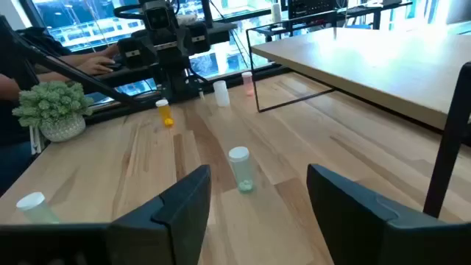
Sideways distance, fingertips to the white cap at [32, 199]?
left by 273 millimetres

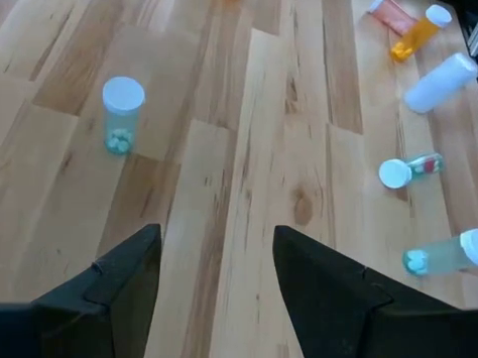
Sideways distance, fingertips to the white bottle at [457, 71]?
right by 256 millimetres

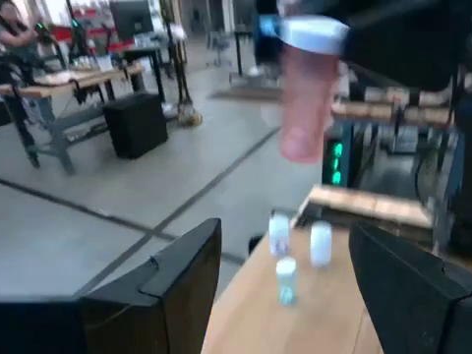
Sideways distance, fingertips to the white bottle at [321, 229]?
right by 80 millimetres

